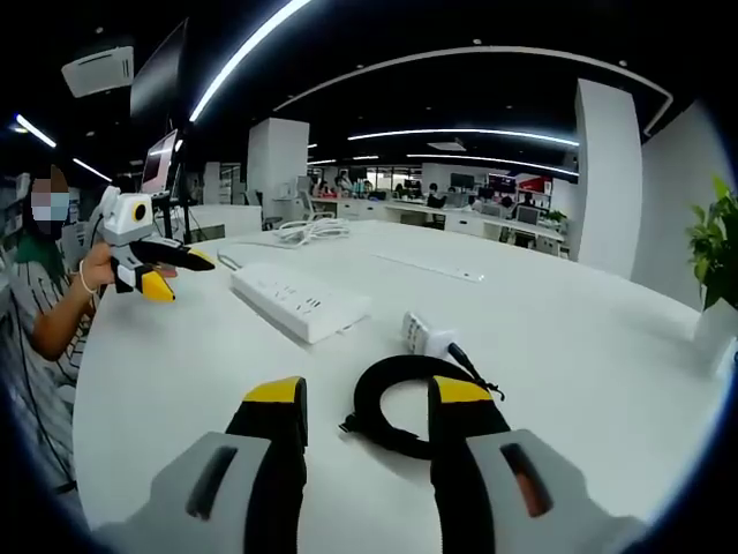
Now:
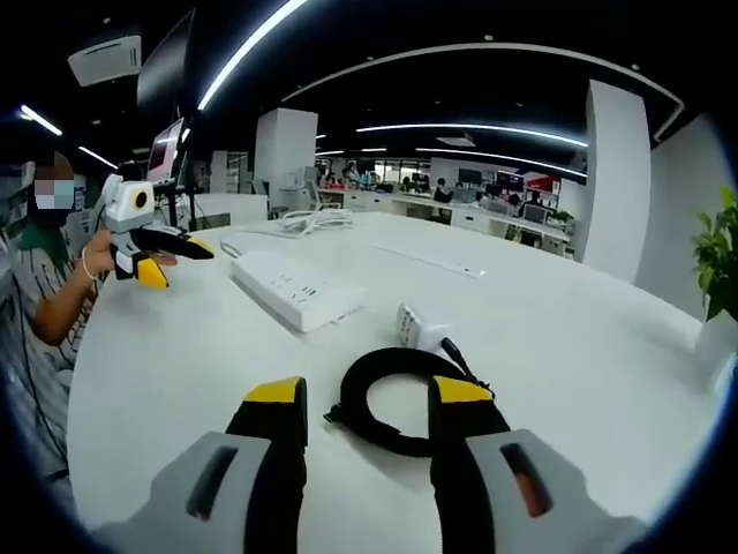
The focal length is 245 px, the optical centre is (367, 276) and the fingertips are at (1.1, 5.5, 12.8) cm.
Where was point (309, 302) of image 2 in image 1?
[314, 314]
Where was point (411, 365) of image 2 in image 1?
[420, 371]
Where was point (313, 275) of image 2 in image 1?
[315, 286]
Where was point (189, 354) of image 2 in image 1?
[195, 368]
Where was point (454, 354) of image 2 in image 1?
[462, 359]
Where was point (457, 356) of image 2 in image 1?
[464, 360]
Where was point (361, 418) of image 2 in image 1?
[377, 426]
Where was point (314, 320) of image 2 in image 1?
[320, 331]
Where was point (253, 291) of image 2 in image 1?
[255, 303]
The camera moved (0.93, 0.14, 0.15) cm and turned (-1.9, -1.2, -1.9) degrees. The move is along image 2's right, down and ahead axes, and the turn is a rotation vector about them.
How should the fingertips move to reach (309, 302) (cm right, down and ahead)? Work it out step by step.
In image 1: (314, 314)
Lens distortion: small
Corrected for the turn = (314, 314) rotated by (1.9, 1.2, 1.9) degrees = (318, 304)
Parallax in x = 318 - 309 = 9 px, too small to triangulate
Estimated depth: about 23.1 cm
Right of the camera: about -5.6 cm
Down from the camera: about 2.6 cm
From the fingertips = (right, down, depth) - fingertips = (-5.6, 2.6, 23.1) - (1.1, 5.5, 12.8) = (-6.7, -2.9, 10.3) cm
Between the fingers? no
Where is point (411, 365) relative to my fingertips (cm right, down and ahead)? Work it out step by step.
In image 1: (420, 371)
Lens distortion: too large to triangulate
Estimated depth: about 18.0 cm
Right of the camera: about 3.4 cm
Down from the camera: about 7.0 cm
From the fingertips = (right, down, depth) - fingertips = (3.4, 7.0, 18.0) - (1.1, 5.5, 12.8) = (2.3, 1.5, 5.2) cm
Between the fingers? no
